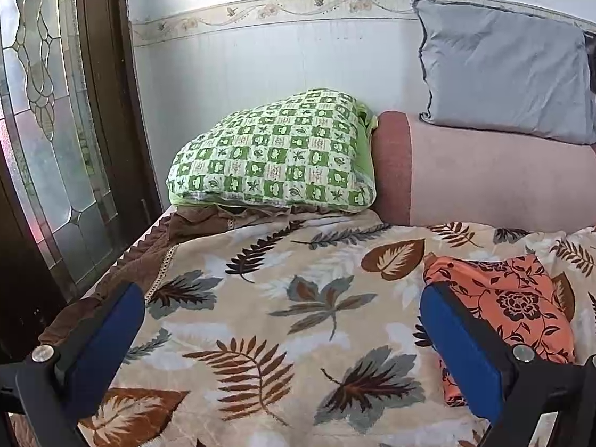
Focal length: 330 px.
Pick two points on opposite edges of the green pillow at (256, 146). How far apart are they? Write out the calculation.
Physical span ≈ 49.0 cm
Opposite edges: (187, 144), (369, 151)
Span in pixels = √((369 − 187)² + (151 − 144)²) = 182 px
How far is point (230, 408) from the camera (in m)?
0.359
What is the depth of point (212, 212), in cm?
73.8
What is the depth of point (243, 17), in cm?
100.0
